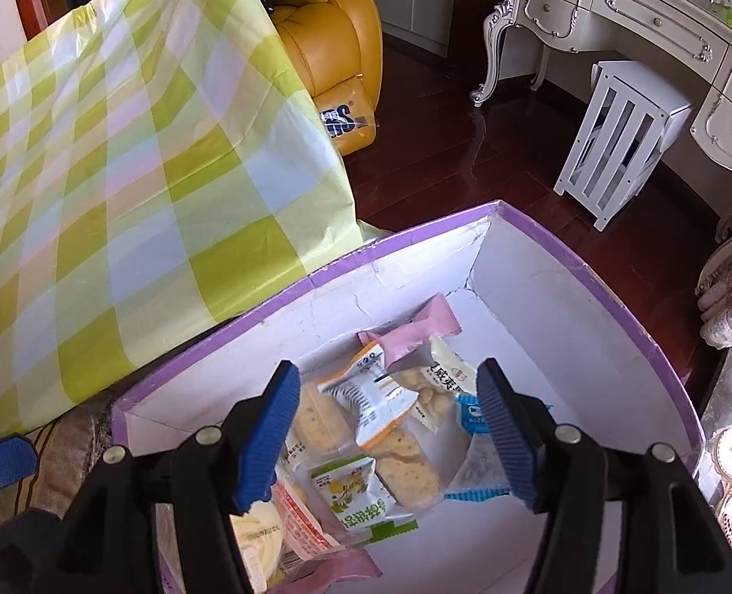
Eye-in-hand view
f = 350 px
closer to viewer the point at column 286, row 474 vs the point at column 624, row 310:
The point at column 624, row 310
nearer the camera, the point at column 401, row 87 or the point at column 522, row 529:
The point at column 522, row 529
the point at column 550, row 394 z distance from camera:
27.0 cm
depth reading for the point at column 287, row 82:
18.8 cm
the point at column 436, row 145 observed depth:
115.9 cm
real distance the point at column 401, row 87 to the point at column 287, row 82:
146.5 cm
